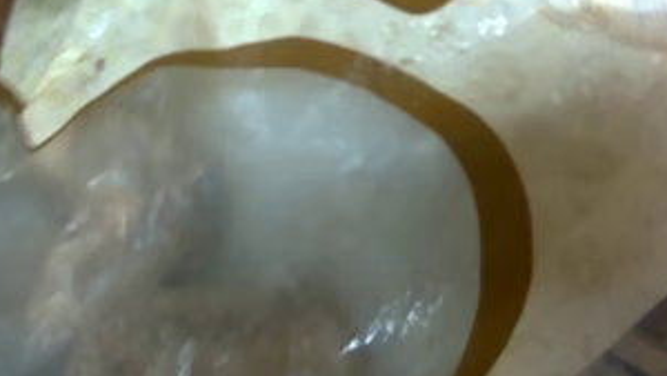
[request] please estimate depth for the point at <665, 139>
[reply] 8.8 cm
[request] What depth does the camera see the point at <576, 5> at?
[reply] 9.0 cm
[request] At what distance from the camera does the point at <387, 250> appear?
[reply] 10.0 cm
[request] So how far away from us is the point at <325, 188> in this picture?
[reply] 10.3 cm
